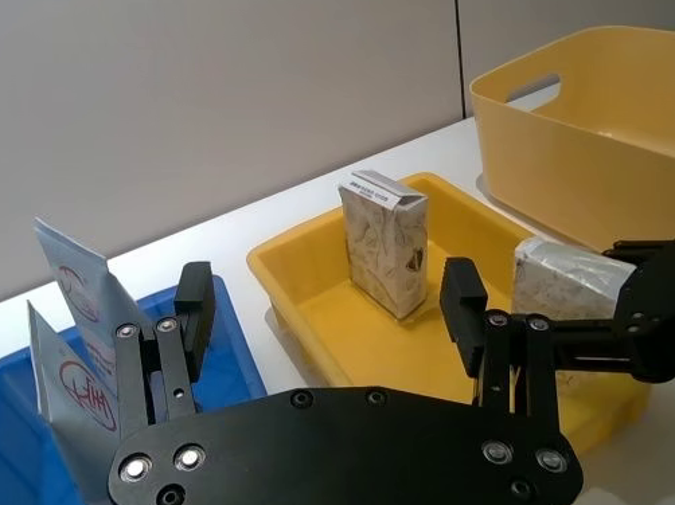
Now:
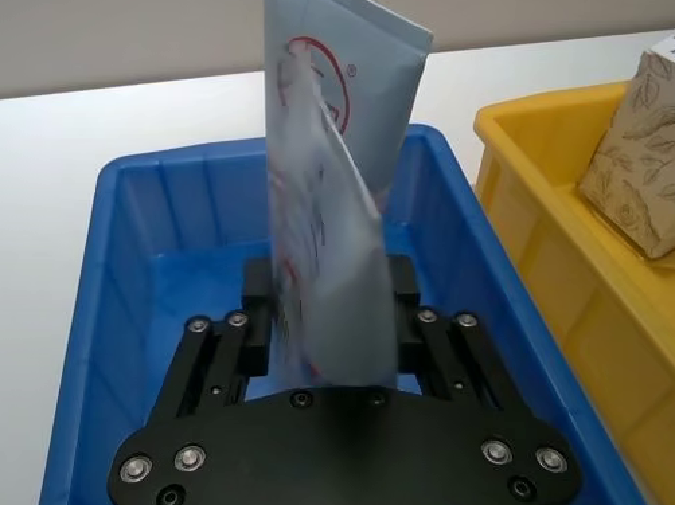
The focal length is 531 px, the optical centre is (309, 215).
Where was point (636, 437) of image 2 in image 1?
hidden
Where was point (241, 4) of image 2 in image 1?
[89, 212]
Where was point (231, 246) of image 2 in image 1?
hidden
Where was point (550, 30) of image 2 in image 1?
[343, 157]
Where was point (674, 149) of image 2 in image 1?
[377, 244]
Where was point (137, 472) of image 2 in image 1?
on the gripper
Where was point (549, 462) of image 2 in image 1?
on the gripper
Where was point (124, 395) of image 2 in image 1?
out of view
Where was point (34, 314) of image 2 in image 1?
out of view
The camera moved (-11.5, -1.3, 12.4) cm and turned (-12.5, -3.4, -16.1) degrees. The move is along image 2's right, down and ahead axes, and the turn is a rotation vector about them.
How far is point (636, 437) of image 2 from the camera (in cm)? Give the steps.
Same point in image 1: hidden, so can't triangulate
Depth ≈ 22.9 cm
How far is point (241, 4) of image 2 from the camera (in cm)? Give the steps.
Same point in image 1: (89, 212)
Lens distortion: small
Without the rotation = (89, 212) rotated by (12.5, 3.4, 16.1) degrees = (143, 39)
Parallax in x = 143 − 241 = -98 px
Pixels from centre = 143 − 309 = -166 px
Depth = (focal length × move right − pixels from centre × move ahead) / parallax = (531 × (-11.5) − (-166) × 12.4) / (-98) = (-6106.5 − (-2058.4)) / (-98) = -4048.1 / (-98) = 41.3 cm
